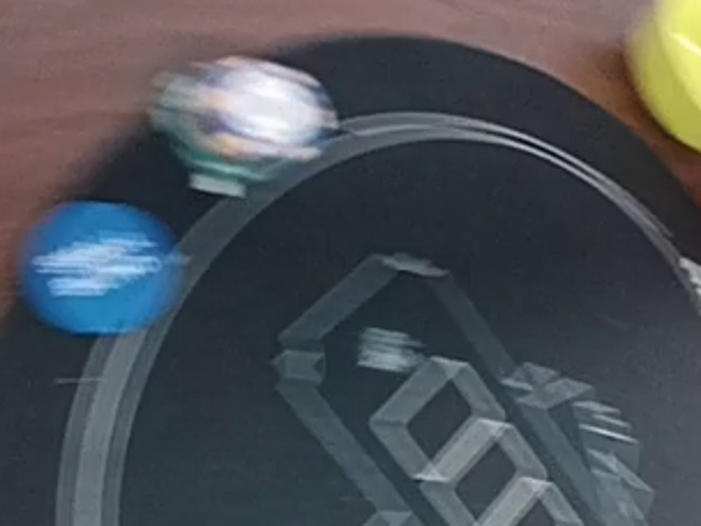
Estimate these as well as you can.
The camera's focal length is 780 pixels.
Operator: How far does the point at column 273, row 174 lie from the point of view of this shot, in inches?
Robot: 13 inches
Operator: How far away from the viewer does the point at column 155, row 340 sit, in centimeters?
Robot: 28 centimeters
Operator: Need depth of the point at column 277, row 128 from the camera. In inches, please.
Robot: 11 inches
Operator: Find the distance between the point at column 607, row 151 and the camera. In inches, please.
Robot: 17 inches
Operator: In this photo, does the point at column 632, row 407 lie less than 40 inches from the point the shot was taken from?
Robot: yes
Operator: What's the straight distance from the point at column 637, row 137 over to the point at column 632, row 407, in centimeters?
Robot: 16 centimeters
